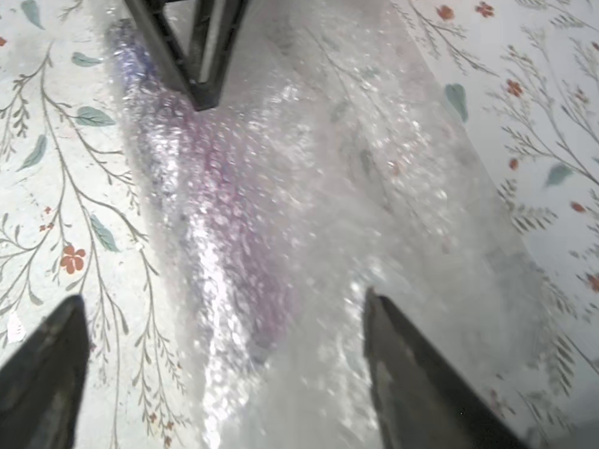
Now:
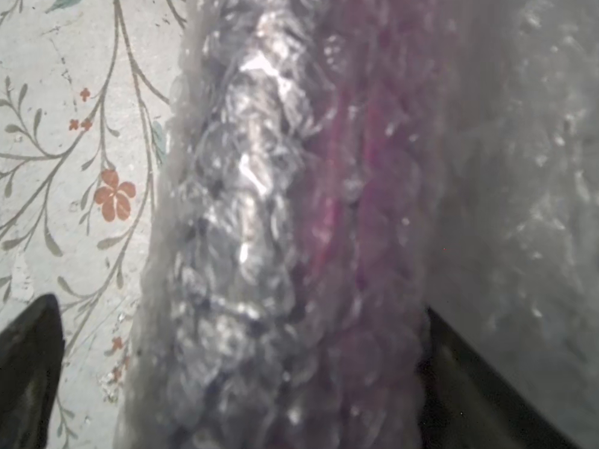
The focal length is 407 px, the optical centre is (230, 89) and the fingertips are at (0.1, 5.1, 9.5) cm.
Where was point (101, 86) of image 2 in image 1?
[57, 203]
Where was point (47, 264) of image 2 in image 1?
[33, 312]
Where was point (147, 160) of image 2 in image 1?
[90, 235]
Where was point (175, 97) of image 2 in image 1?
[103, 200]
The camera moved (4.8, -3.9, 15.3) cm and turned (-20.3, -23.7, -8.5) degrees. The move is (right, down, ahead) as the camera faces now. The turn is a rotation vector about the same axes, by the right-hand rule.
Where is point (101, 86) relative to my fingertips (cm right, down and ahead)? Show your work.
Same point in image 1: (57, 203)
Lens distortion: small
With the camera's turn undone = (57, 203) rotated by (20.3, 23.7, 8.5) degrees = (235, 39)
Disparity in x = 235 - 101 = 134 px
Pixels from centre = 235 - 230 = 5 px
Depth = (focal length · move right - pixels from centre · move ahead) / disparity = (407 · 4.8 - 5 · 15.3) / 134 = (1953.6 - 76.5) / 134 = 1877.1 / 134 = 14.0 cm
Right of the camera = (x - centre x) · depth / focal length = (101 - 230) · 14.0 / 407 = -4.4 cm
Down from the camera = (y - centre y) · depth / focal length = (86 - 89) · 14.0 / 407 = -0.1 cm
From the fingertips = (right, down, depth) - fingertips = (-4.4, -0.1, 14.0) - (0.1, 5.1, 9.5) = (-4.5, -5.2, 4.5) cm
Between the fingers? no
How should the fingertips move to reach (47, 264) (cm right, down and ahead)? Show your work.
Same point in image 1: (33, 312)
Lens distortion: small
With the camera's turn undone = (33, 312) rotated by (20.3, 23.7, 8.5) degrees = (211, 122)
Disparity in x = 211 - 47 = 164 px
Pixels from centre = 211 - 230 = -19 px
Depth = (focal length · move right - pixels from centre · move ahead) / disparity = (407 · 4.8 - (-19) · 15.3) / 164 = (1953.6 - (-290.7)) / 164 = 2244.3 / 164 = 13.7 cm
Right of the camera ≈ -6.1 cm
Down from the camera ≈ 5.5 cm
From the fingertips = (right, down, depth) - fingertips = (-6.1, 5.5, 13.7) - (0.1, 5.1, 9.5) = (-6.2, 0.4, 4.2) cm
Between the fingers? no
